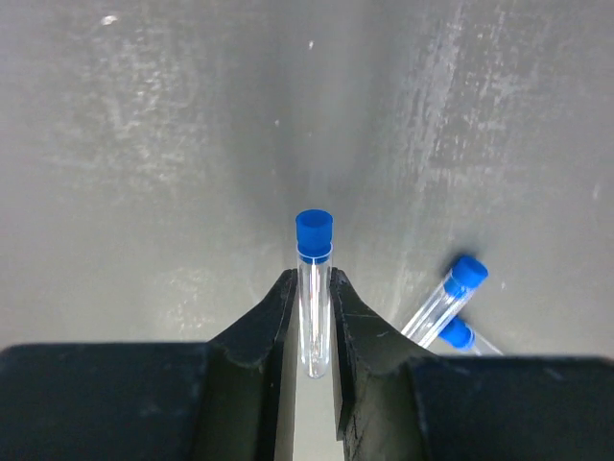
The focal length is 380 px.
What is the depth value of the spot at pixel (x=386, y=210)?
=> 151 mm
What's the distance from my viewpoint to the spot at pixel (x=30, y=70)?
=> 125 mm
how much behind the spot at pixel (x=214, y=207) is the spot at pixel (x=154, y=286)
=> 24 mm
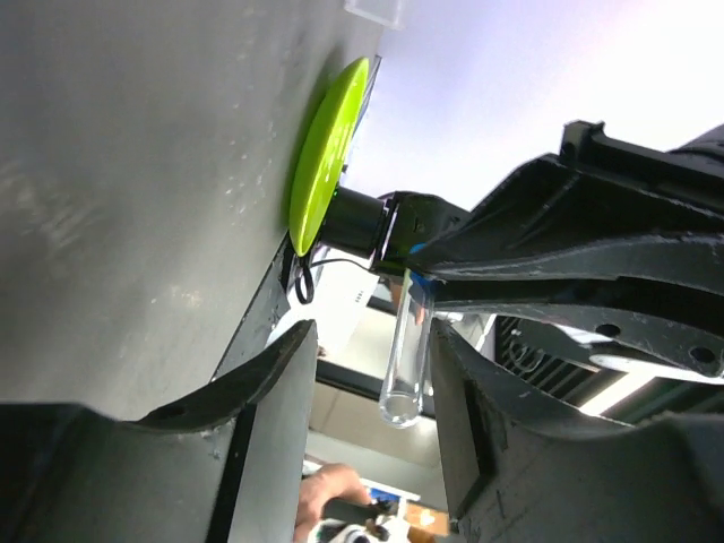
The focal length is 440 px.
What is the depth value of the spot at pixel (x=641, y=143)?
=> 647 mm
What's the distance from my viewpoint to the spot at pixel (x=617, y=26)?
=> 558 mm
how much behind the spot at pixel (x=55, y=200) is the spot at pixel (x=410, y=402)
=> 62 mm
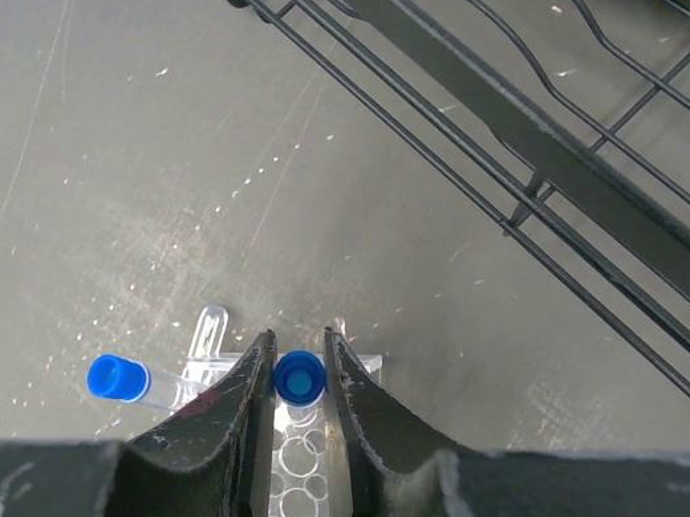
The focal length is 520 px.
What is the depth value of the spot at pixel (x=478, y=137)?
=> 229 mm
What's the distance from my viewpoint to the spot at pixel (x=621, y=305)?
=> 209 mm
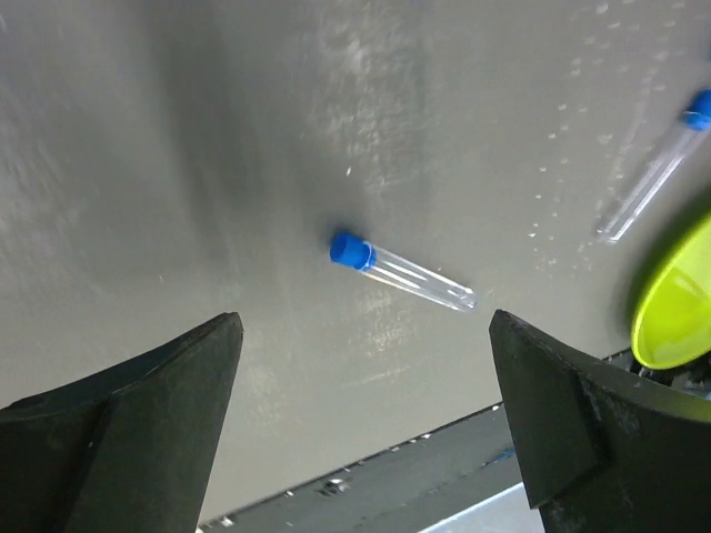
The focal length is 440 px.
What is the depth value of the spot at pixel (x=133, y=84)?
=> 129 mm
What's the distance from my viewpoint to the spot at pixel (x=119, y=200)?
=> 145 mm
